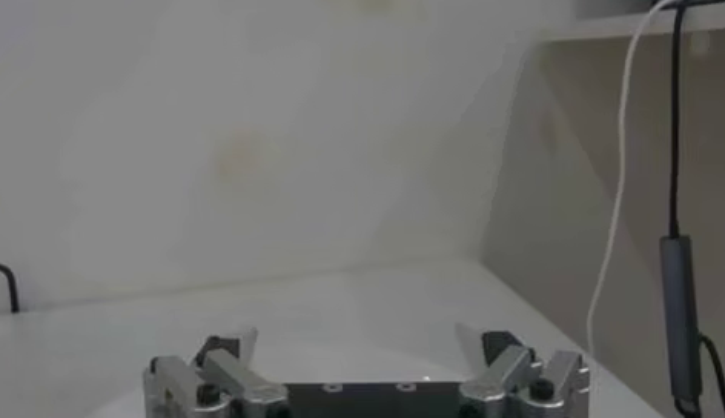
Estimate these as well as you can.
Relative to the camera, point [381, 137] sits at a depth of 569 mm.
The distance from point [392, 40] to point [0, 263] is 471 mm.
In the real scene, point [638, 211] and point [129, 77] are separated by 625 mm, point to point.
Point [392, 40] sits 543 mm from the camera.
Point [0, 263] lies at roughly 506 mm from the camera.
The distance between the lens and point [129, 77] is 490 mm.
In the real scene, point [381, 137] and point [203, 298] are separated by 262 mm, point to point.
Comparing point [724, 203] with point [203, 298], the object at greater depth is point [724, 203].
